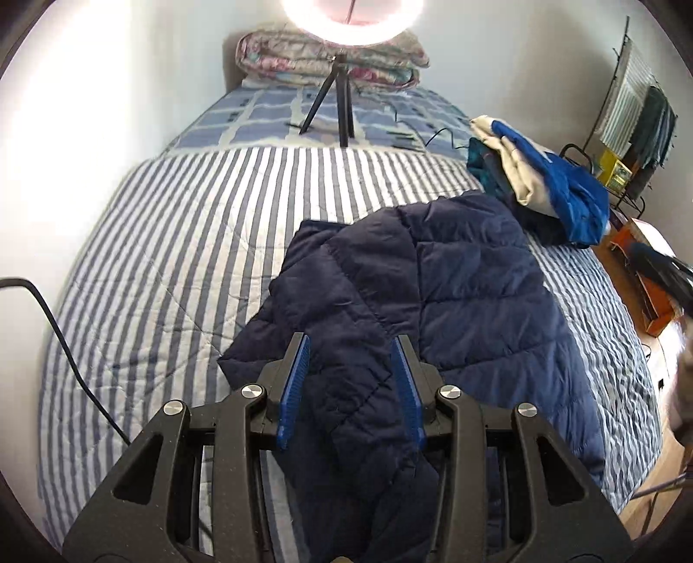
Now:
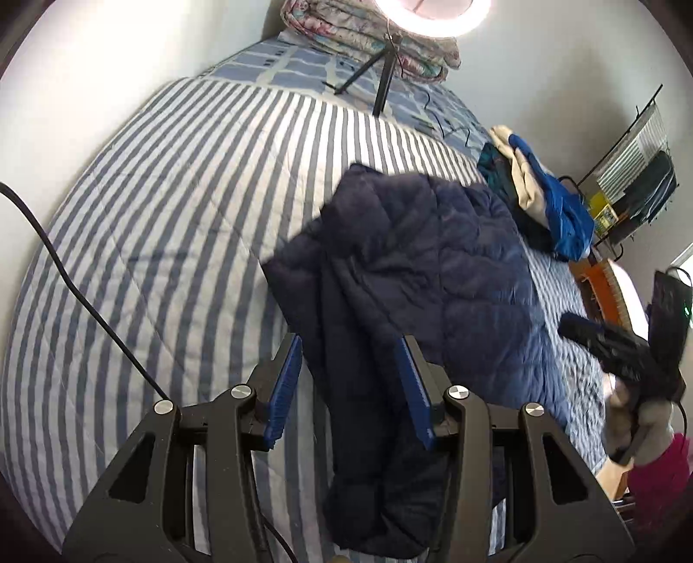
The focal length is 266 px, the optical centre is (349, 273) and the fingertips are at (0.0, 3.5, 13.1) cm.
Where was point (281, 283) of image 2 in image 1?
[236, 377]
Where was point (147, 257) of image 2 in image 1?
[126, 363]
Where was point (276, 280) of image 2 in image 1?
[232, 374]
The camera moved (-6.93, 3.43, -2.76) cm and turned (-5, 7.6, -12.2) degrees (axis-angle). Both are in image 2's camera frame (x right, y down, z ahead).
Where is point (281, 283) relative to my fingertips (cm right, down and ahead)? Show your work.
Same point in image 1: (236, 377)
Lens distortion: too large to triangulate
Depth ≈ 19.7 cm
Right of the camera ≈ -5.2 cm
Down from the camera ≈ 0.7 cm
From the fingertips = (right, down, depth) - fingertips = (-5.2, 0.7, 19.7) - (0.0, 3.5, 13.1) = (-5.2, -2.8, 6.6) cm
Between the fingers? no
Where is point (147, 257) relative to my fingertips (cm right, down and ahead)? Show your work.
Same point in image 1: (126, 363)
Lens distortion: too large to triangulate
Depth ≈ 17.2 cm
Right of the camera ≈ -16.6 cm
Down from the camera ≈ -1.4 cm
From the fingertips = (right, down, depth) - fingertips = (-16.6, -1.4, 17.2) - (0.0, 3.5, 13.1) = (-16.6, -4.9, 4.1) cm
Between the fingers? no
